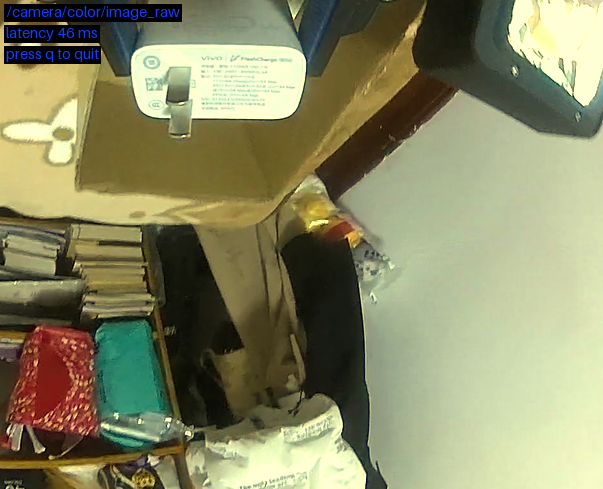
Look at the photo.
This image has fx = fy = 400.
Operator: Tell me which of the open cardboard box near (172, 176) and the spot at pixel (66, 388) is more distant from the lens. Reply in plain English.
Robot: The farther one is the spot at pixel (66, 388).
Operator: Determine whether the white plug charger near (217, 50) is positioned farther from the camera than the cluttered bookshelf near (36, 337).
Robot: nope
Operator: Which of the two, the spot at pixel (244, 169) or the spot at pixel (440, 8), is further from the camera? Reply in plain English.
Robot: Probably the spot at pixel (244, 169).
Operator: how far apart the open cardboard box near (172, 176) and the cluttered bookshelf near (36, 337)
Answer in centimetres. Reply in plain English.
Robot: Best guess: 74 centimetres.
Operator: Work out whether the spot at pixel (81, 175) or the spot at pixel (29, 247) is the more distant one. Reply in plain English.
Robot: The spot at pixel (29, 247) is further.
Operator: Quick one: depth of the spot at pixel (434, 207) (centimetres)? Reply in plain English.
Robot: Looks like 114 centimetres.
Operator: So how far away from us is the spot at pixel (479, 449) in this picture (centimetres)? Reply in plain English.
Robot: 98 centimetres or so.
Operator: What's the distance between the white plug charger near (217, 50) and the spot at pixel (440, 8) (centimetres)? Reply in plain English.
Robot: Somewhere around 6 centimetres.
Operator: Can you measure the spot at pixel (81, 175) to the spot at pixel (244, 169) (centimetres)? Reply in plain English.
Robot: Somewhere around 12 centimetres.
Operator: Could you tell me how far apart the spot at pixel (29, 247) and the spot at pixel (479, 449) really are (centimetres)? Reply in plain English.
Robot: My estimate is 138 centimetres.
